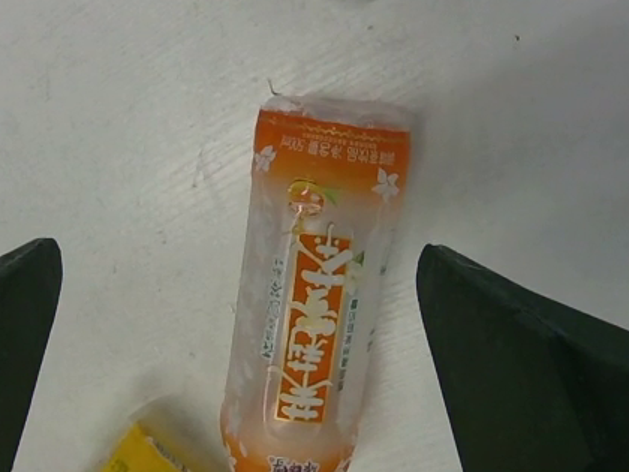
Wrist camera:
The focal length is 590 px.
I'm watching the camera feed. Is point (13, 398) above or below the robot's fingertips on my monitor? below
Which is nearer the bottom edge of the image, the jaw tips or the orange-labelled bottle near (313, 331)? the orange-labelled bottle near (313, 331)
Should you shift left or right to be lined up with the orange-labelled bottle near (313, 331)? right
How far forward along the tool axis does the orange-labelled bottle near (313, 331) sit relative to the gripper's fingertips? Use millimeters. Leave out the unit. 25
